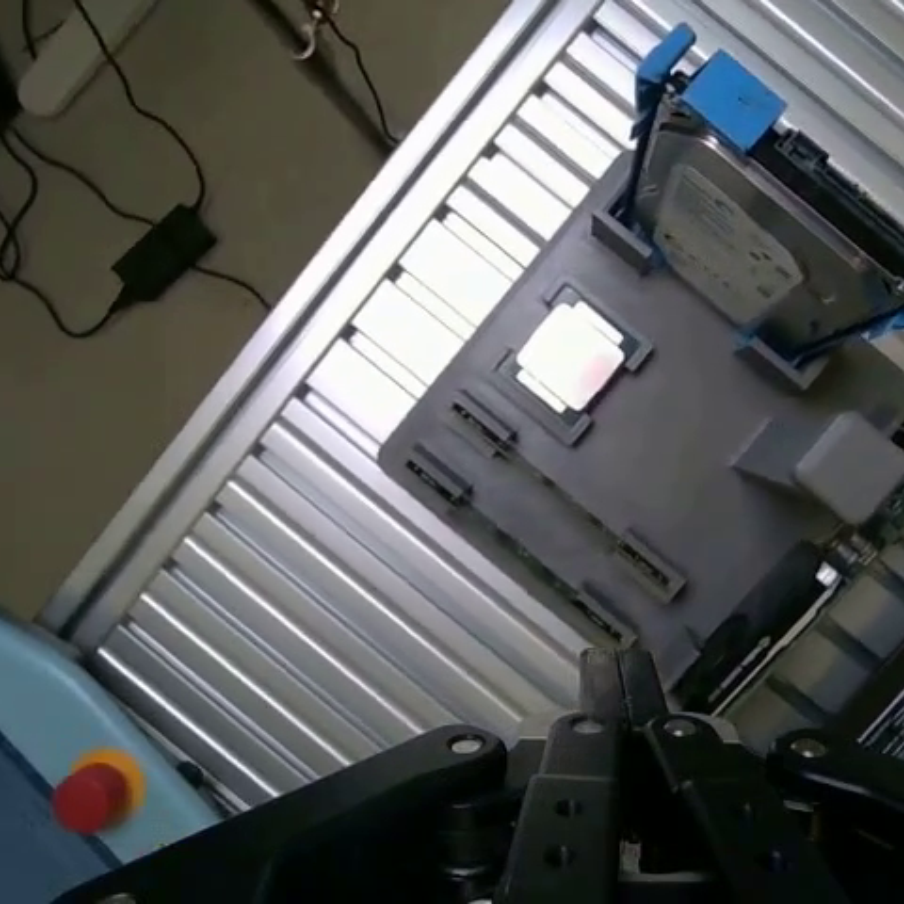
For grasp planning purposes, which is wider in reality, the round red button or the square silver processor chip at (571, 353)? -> the square silver processor chip
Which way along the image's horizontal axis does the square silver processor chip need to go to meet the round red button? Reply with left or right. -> left
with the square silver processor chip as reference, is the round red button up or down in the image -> down
